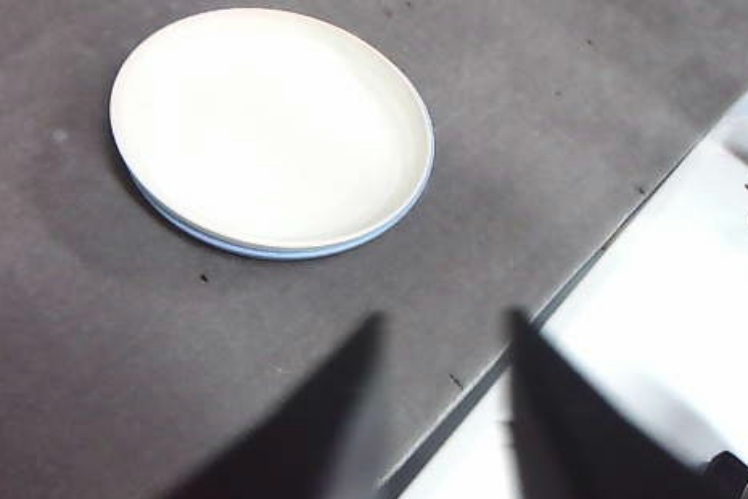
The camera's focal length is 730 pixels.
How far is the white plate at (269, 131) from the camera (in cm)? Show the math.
Real size: about 20.6 cm
Edge pixels: (113, 132), (431, 132)
Apparent size = 431 - 113 = 318 px
Distance from the camera = focal length * real size / apparent size = 730 * 20.6 / 318 = 47.3 cm
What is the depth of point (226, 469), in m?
0.08
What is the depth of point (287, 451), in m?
0.08
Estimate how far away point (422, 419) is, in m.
0.41
